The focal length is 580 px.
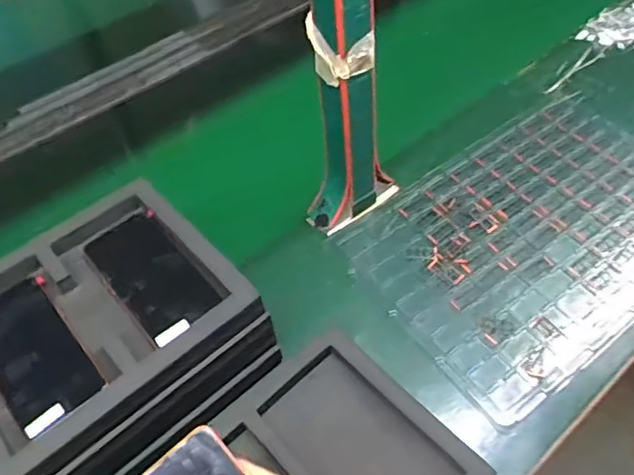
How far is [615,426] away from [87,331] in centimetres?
116.6

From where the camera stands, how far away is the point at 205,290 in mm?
564

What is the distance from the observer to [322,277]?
69.3 centimetres

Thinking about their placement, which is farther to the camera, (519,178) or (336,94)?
(519,178)

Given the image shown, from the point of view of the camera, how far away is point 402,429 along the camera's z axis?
56.5 cm

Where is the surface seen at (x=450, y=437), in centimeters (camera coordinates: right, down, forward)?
(12.6, 18.9, 54.3)

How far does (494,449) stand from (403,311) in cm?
17.6

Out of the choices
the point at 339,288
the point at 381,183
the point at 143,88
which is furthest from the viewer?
the point at 143,88

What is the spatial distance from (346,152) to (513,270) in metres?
0.242

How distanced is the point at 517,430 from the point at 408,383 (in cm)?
11.7

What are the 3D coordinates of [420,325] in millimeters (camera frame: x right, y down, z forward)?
(116, 99, 649)

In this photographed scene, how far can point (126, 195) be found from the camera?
654 mm

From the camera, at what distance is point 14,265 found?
596 mm

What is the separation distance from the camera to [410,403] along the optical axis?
1.869 feet

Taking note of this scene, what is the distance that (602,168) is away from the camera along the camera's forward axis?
77.4cm

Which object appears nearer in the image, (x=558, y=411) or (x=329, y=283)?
(x=558, y=411)

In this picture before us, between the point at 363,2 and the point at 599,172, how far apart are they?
428mm

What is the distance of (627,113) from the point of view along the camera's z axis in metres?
0.871

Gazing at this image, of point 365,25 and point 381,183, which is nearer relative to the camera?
point 365,25

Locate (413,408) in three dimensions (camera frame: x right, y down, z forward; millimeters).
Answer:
(95, 168, 567)

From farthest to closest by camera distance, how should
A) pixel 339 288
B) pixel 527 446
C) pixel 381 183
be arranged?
pixel 381 183 → pixel 339 288 → pixel 527 446

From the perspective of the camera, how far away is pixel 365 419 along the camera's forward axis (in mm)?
580

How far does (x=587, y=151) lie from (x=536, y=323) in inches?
12.23
